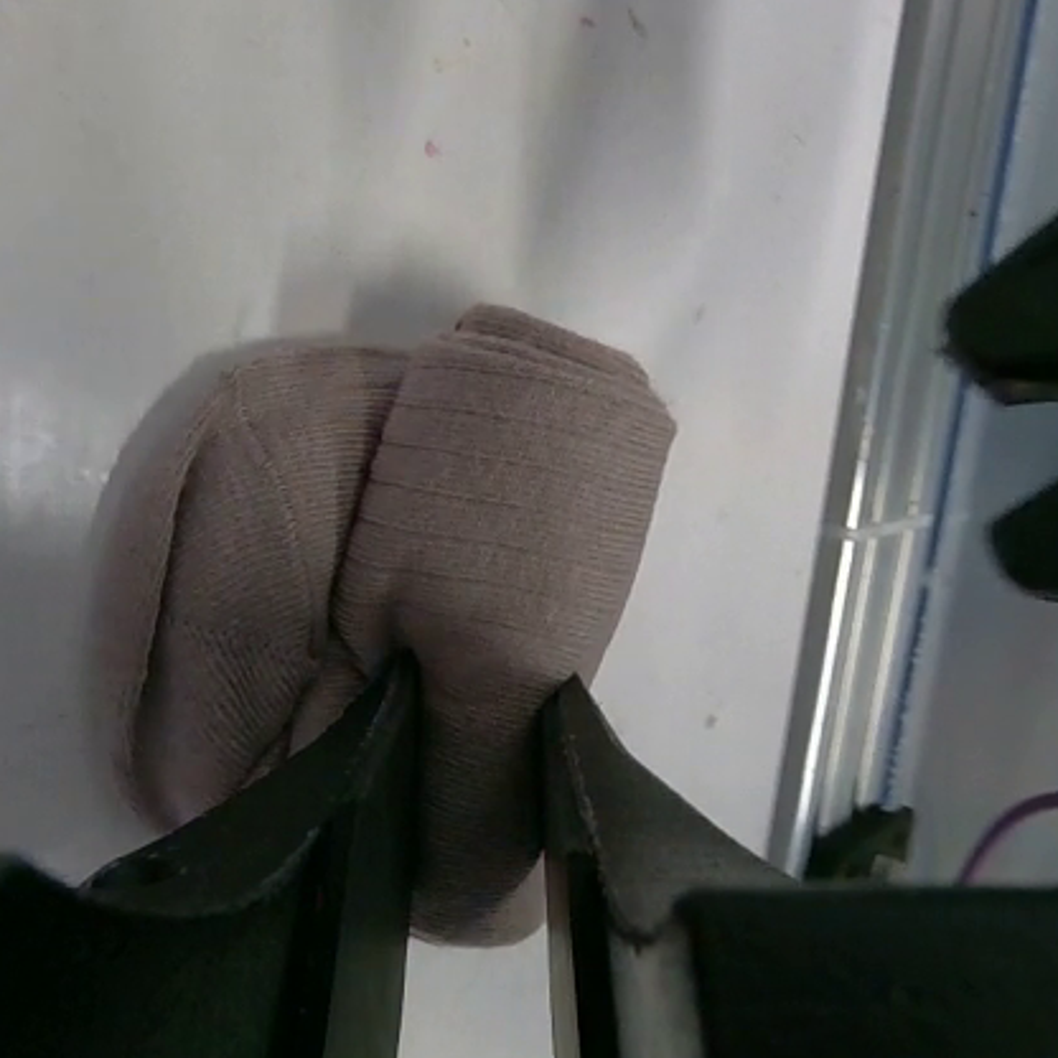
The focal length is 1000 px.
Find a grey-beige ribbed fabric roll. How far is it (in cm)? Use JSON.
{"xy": [438, 499], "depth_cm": 12.9}
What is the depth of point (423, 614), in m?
0.129
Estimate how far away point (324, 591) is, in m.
0.132
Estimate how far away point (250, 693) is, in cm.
12.9
